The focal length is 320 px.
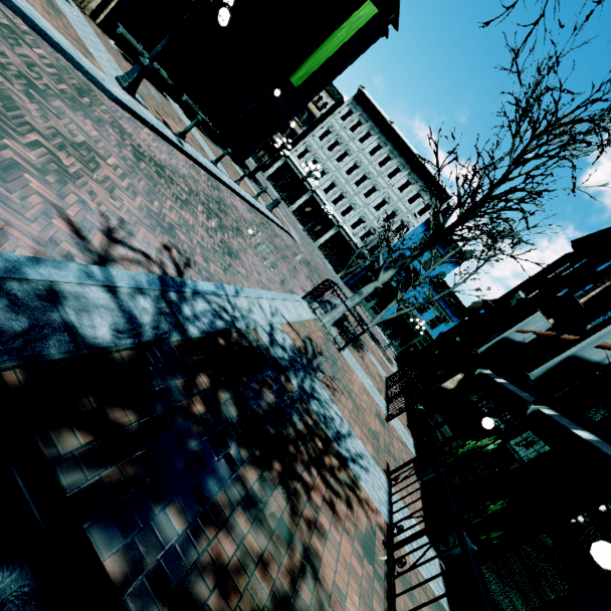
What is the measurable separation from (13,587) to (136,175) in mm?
5774

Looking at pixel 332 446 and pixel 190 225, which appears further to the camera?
pixel 190 225

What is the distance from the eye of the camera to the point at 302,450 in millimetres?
4091

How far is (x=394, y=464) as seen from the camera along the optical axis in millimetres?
7139

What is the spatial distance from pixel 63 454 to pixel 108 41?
13.6 meters

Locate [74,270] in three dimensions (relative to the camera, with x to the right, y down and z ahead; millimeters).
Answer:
(-1952, -292, 2725)

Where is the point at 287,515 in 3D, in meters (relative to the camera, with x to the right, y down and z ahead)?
(-0.17, 2.01, 3.06)

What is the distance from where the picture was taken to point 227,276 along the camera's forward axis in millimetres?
6216

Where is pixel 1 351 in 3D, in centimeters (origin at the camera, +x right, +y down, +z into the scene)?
(-176, 27, 185)

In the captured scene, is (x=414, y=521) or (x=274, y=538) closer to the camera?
(x=274, y=538)

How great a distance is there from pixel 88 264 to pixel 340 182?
114 ft

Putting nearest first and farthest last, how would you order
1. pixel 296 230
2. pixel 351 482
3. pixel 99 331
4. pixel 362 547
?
pixel 99 331, pixel 362 547, pixel 351 482, pixel 296 230

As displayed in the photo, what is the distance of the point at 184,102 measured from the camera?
14704 mm

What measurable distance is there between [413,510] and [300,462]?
390 centimetres

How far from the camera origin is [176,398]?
9.24ft

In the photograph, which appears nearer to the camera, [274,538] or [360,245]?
[274,538]

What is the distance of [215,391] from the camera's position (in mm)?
3345

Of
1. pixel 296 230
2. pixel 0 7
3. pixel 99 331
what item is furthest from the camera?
pixel 296 230

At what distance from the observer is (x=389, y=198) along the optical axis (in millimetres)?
33405

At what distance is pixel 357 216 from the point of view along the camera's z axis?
34.3m

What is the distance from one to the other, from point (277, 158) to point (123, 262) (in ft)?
128

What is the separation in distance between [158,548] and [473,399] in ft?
43.3

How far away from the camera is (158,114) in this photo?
32.2ft
